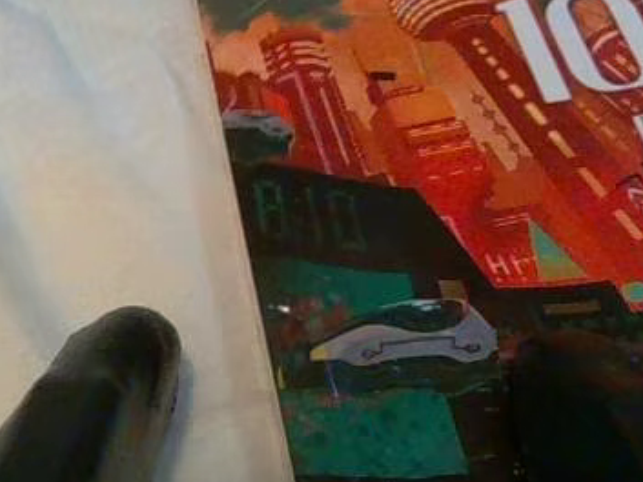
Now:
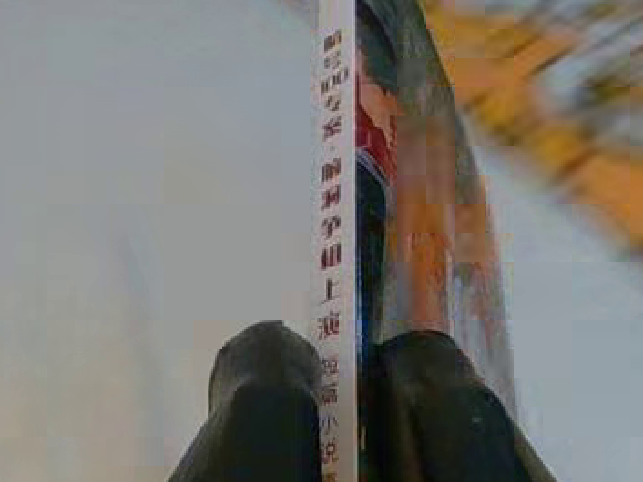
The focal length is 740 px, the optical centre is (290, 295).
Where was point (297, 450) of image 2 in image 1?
on the gripper
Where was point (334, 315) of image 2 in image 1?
moved
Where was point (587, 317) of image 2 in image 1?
out of view
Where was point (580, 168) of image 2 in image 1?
out of view
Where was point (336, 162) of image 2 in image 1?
moved
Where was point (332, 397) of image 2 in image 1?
moved
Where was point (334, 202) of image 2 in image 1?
moved
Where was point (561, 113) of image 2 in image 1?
out of view
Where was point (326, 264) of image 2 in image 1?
moved
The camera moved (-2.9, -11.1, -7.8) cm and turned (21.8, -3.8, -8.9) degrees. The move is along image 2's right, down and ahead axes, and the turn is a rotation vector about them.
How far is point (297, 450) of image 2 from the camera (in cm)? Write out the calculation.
Match in image 1: it moves with the camera, so can't triangulate
Estimated depth ≈ 6.7 cm
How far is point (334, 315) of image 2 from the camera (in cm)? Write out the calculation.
Match in image 1: it moved, so can't triangulate
Estimated depth ≈ 8.7 cm
